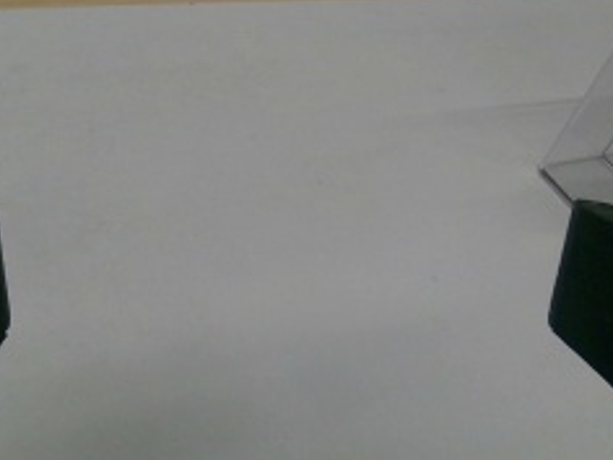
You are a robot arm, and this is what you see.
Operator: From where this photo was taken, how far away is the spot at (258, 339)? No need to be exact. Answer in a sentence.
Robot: Judging by eye, the spot at (258, 339) is 20 cm from the camera.
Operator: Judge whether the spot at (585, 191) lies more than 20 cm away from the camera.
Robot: Yes
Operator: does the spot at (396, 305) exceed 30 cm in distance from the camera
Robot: No
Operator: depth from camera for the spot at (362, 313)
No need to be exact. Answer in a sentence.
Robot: The spot at (362, 313) lies at roughly 22 cm from the camera.
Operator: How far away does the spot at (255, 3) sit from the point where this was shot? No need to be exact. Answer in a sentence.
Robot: In camera coordinates, the spot at (255, 3) has a depth of 37 cm.
